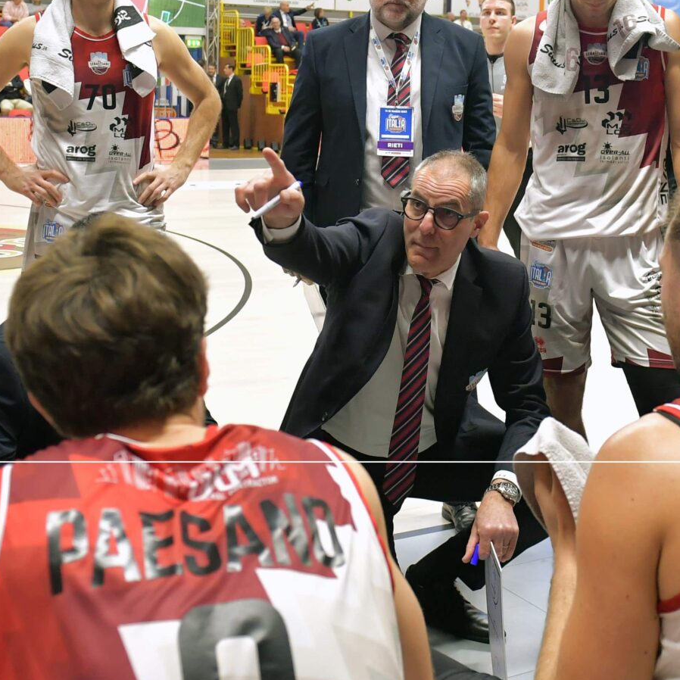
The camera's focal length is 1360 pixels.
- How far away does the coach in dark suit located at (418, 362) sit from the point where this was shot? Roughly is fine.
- 3.2 m
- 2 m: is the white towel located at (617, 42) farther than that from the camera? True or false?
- true
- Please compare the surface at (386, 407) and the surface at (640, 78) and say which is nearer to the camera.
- the surface at (386, 407)
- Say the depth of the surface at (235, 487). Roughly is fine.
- 1.8 m
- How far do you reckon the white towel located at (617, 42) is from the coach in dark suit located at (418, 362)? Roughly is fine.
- 1.1 m
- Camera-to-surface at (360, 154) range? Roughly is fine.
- 3.4 m
